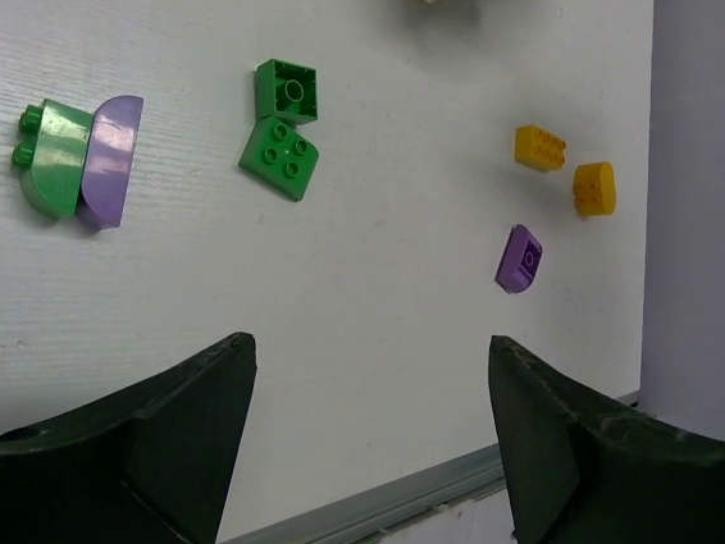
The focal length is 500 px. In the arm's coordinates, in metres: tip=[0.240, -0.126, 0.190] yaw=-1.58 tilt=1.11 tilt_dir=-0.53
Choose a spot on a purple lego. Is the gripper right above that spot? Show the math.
Purple lego: at (110, 149)
Where the gripper would land: (150, 319)
Offset right in the picture ≈ -0.031 m
Offset up in the picture ≈ 0.082 m
Picture right, in the arm's axes = (cos(yaw), sin(yaw)) = (cos(-1.58), sin(-1.58)) = (-0.009, -1.000)
Picture up, in the arm's axes = (-sin(yaw), cos(yaw)) = (1.000, -0.009)
Move = offset right * picture right + offset up * picture up = -0.031 * (-0.009, -1.000) + 0.082 * (1.000, -0.009) = (0.082, 0.030) m
Goal = tip + move = (0.240, -0.126) + (0.082, 0.030) = (0.322, -0.096) m
Distance to move = sqrt(0.082^2 + 0.030^2) = 0.087 m
Lined up (within 0.02 m)? 0.087 >= 0.02, so no
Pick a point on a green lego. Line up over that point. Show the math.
Green lego: at (278, 155)
Where the gripper would land: (150, 319)
Offset right in the picture ≈ 0.063 m
Offset up in the picture ≈ 0.097 m
Picture right, in the arm's axes = (cos(yaw), sin(yaw)) = (cos(-1.58), sin(-1.58)) = (-0.009, -1.000)
Picture up, in the arm's axes = (-sin(yaw), cos(yaw)) = (1.000, -0.009)
Move = offset right * picture right + offset up * picture up = 0.063 * (-0.009, -1.000) + 0.097 * (1.000, -0.009) = (0.096, -0.064) m
Goal = tip + move = (0.240, -0.126) + (0.096, -0.064) = (0.336, -0.190) m
Distance to move = sqrt(0.096^2 + (-0.064)^2) = 0.115 m
Lined up before the move (within 0.02 m)? 0.115 >= 0.02, so no
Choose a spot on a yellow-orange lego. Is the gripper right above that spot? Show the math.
Yellow-orange lego: at (538, 149)
Where the gripper would land: (150, 319)
Offset right in the picture ≈ 0.361 m
Offset up in the picture ≈ 0.159 m
Picture right, in the arm's axes = (cos(yaw), sin(yaw)) = (cos(-1.58), sin(-1.58)) = (-0.009, -1.000)
Picture up, in the arm's axes = (-sin(yaw), cos(yaw)) = (1.000, -0.009)
Move = offset right * picture right + offset up * picture up = 0.361 * (-0.009, -1.000) + 0.159 * (1.000, -0.009) = (0.156, -0.362) m
Goal = tip + move = (0.240, -0.126) + (0.156, -0.362) = (0.396, -0.488) m
Distance to move = sqrt(0.156^2 + (-0.362)^2) = 0.394 m
Lined up (within 0.02 m)? 0.394 >= 0.02, so no
